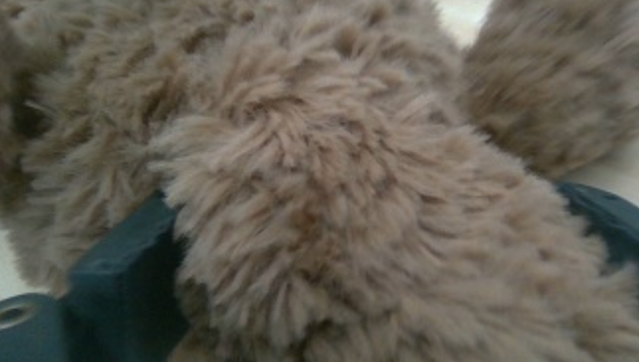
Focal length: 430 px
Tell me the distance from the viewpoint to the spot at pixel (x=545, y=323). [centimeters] 6.8 centimeters
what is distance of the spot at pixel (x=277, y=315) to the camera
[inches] 2.9 inches
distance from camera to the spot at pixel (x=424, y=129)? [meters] 0.086 meters
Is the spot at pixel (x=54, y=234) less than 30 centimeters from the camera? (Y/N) Y
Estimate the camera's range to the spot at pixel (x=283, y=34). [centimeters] 9.2 centimeters
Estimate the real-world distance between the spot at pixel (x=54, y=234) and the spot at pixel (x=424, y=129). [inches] 3.6 inches
